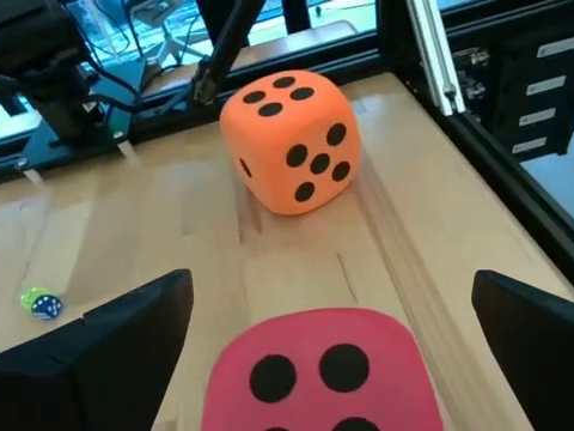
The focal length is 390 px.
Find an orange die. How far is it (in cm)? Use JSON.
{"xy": [287, 119], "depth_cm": 25.3}
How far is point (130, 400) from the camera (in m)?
0.077
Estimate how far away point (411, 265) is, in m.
0.251
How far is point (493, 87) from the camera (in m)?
0.438
